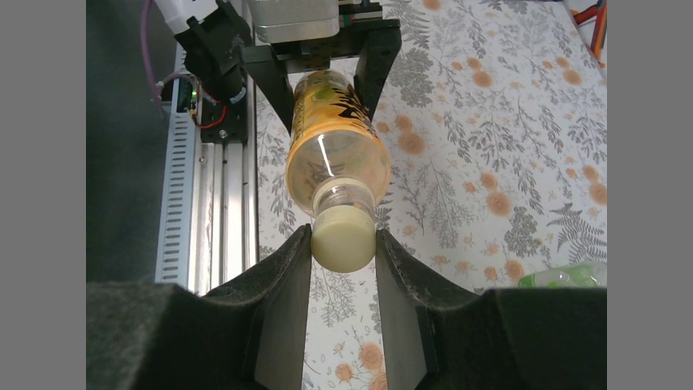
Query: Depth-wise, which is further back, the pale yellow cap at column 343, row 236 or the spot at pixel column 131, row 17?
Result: the spot at pixel column 131, row 17
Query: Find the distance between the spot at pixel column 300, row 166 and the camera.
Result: 17.1 cm
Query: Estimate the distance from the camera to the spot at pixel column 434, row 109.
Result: 57.8 cm
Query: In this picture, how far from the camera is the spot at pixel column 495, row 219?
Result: 50.7 cm
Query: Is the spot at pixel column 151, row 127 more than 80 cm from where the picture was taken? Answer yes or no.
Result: no
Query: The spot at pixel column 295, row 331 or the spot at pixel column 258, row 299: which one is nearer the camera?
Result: the spot at pixel column 258, row 299
